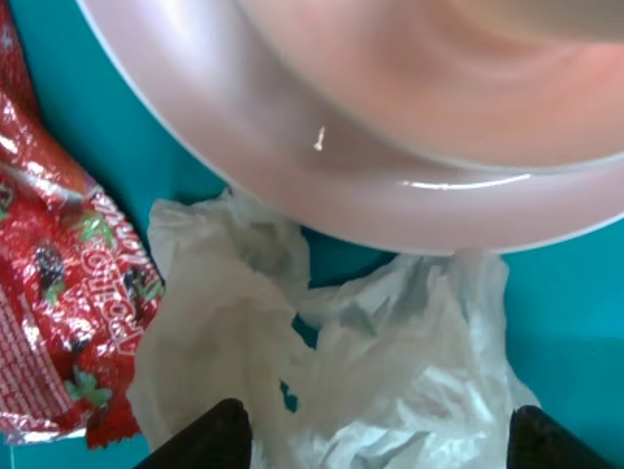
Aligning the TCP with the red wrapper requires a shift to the left.
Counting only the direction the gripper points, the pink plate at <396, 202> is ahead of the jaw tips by 5.0cm.
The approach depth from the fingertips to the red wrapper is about 4.3cm.
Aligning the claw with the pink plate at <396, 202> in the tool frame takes 0.4cm to the right and 2.6cm up.
